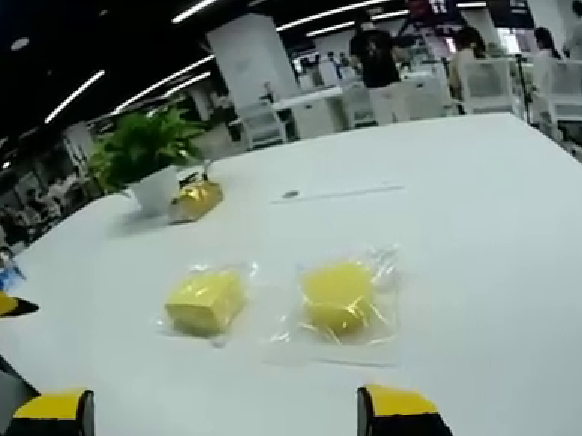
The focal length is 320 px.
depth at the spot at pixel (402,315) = 30.9 centimetres
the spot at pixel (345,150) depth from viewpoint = 96.3 centimetres
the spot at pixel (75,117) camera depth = 451.6 centimetres
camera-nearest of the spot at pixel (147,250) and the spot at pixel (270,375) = the spot at pixel (270,375)
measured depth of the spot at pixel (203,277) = 40.9 centimetres
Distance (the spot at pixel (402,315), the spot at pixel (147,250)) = 59.6 centimetres
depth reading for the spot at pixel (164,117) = 88.9 centimetres
